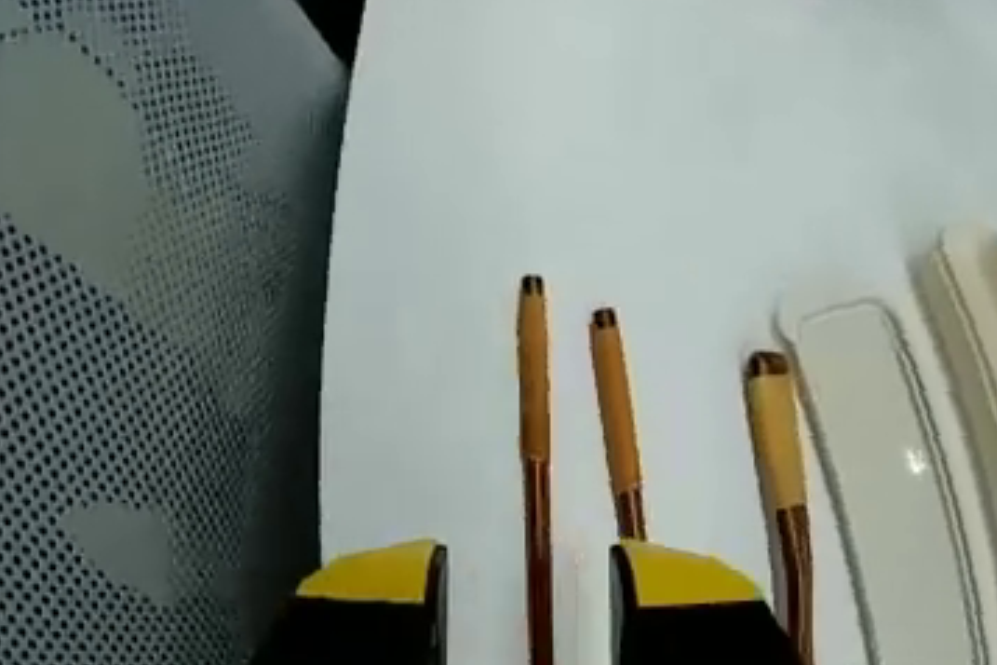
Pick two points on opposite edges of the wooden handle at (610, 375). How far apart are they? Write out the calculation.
Real span ≈ 5.9 cm
Edge pixels: (602, 312), (627, 489)
Span in the image = √((627 - 602)² + (489 - 312)²) = 179 px
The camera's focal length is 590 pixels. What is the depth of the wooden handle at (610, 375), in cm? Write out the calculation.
Distance from the camera = focal length × real span / span in the image = 590 × 5.9 / 179 = 19.4 cm
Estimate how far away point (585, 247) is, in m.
0.21
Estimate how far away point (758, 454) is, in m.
0.18
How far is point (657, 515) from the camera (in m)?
0.17
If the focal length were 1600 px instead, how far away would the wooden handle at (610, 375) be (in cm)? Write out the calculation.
Distance from the camera = focal length × real span / span in the image = 1600 × 5.9 / 179 = 52.7 cm
